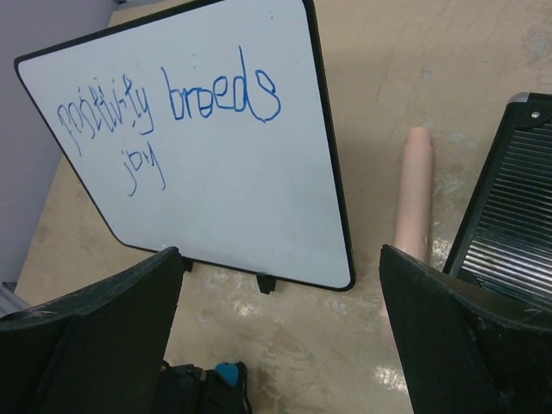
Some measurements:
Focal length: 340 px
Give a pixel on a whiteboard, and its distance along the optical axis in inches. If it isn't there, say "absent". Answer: (216, 172), 14.2 inches
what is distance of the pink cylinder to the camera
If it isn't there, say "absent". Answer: About 13.9 inches.
